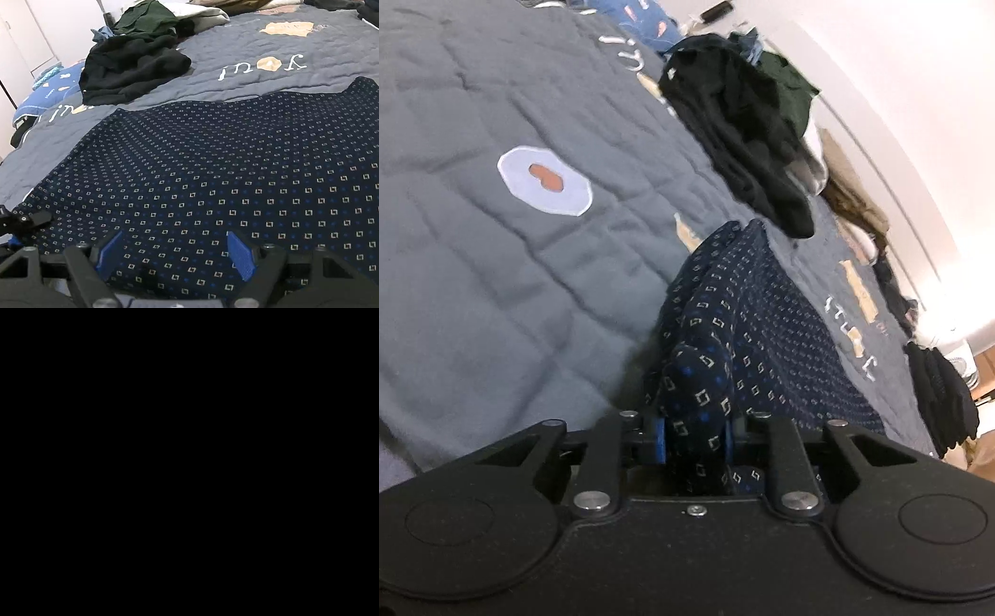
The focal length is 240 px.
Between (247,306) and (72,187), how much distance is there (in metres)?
0.282

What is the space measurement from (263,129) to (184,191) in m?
0.121

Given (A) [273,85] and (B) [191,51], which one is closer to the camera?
(A) [273,85]

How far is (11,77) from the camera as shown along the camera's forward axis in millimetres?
1634

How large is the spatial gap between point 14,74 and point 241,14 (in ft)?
6.263

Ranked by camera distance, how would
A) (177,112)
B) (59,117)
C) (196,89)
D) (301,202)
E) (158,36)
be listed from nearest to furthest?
(301,202) < (177,112) < (196,89) < (59,117) < (158,36)

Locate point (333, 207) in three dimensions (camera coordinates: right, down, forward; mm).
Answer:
(114, 39, 162)

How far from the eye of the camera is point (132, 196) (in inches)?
9.66

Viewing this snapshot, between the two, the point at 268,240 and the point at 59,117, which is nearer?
the point at 268,240

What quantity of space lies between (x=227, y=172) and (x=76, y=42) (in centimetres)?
237.8

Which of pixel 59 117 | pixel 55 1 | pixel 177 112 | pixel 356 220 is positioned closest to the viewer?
pixel 356 220

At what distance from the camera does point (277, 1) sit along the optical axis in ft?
3.706

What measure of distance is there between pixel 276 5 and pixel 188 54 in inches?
32.59

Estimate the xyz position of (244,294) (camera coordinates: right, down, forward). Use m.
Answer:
(0.016, 0.039, 0.058)

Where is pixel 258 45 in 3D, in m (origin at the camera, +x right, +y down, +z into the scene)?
(0.199, -0.311, 0.622)

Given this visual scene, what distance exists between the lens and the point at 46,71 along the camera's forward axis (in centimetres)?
111.8

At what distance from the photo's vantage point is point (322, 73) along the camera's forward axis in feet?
1.298

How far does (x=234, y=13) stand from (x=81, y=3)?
57.07 inches

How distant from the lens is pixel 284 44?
58.9 centimetres

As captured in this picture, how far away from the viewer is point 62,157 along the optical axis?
45.3 centimetres

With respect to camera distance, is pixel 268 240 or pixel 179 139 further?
pixel 179 139

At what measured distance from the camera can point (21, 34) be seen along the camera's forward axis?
1.711 metres

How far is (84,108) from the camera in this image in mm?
656
